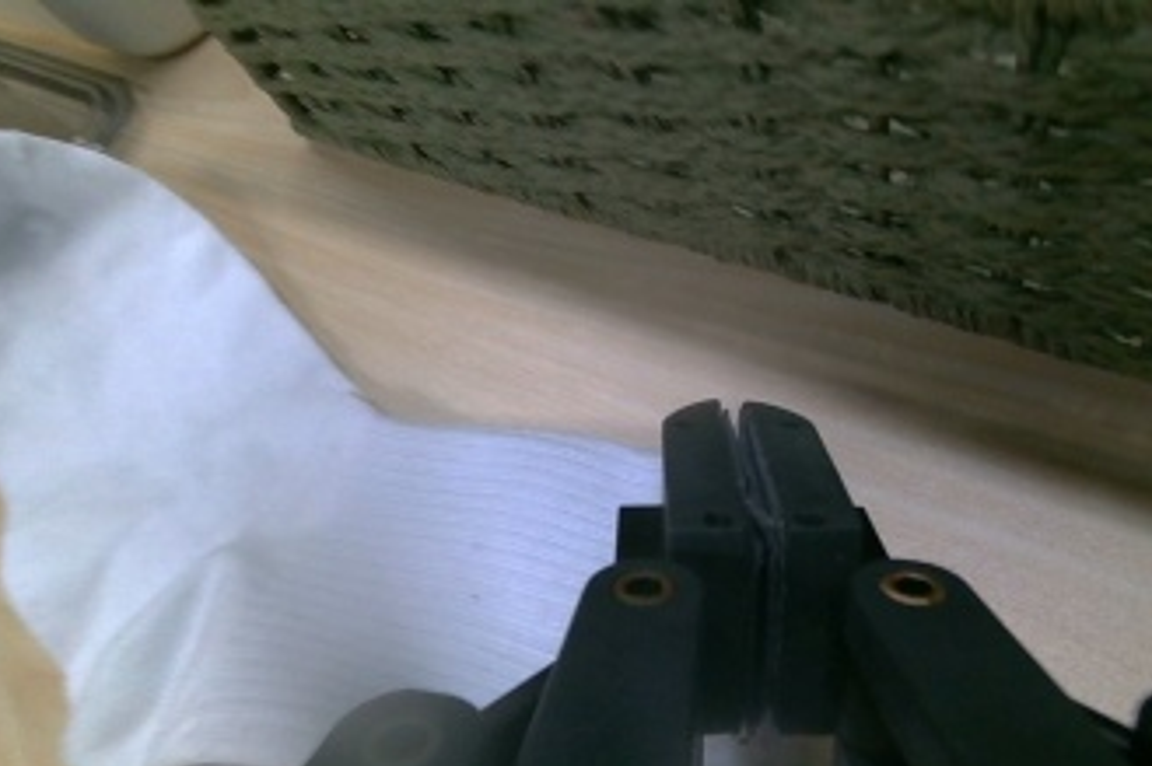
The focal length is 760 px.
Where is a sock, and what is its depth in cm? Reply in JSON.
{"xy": [187, 435], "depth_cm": 18.3}
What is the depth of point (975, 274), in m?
0.13
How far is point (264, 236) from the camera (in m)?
0.22
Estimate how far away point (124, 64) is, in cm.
29.2
